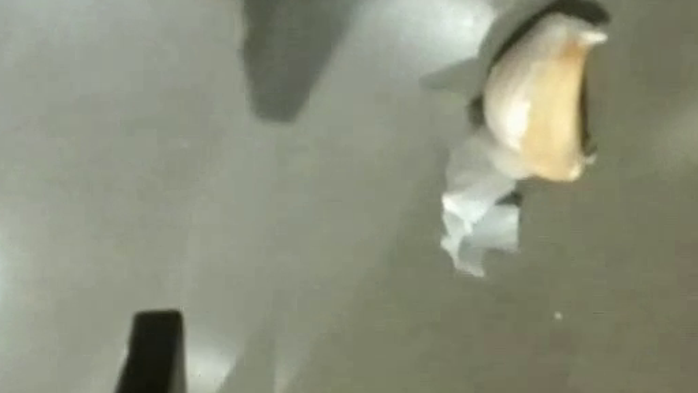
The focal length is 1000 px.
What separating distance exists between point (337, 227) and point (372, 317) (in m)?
0.03

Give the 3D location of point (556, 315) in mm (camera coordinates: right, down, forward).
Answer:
(47, 27, 231)

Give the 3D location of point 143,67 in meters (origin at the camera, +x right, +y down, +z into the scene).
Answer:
(-0.039, -0.024, 0.190)

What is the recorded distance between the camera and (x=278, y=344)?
235 mm

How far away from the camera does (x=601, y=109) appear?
0.20 metres

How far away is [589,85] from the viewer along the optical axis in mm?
195

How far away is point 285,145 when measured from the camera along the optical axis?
20.1 centimetres

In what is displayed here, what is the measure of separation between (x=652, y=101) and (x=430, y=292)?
6.3 cm

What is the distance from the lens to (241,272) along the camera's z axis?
0.725ft

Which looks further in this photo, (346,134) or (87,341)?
(87,341)

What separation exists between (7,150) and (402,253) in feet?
0.28

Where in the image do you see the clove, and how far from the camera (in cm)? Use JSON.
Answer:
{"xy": [544, 98], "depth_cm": 18.2}

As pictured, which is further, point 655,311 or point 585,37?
point 655,311

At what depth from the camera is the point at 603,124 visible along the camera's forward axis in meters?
0.20

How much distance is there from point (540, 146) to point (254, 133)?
55 millimetres

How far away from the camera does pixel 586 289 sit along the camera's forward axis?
226 millimetres

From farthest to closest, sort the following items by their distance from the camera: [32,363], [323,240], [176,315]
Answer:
[32,363] → [323,240] → [176,315]

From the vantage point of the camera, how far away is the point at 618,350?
23.7cm
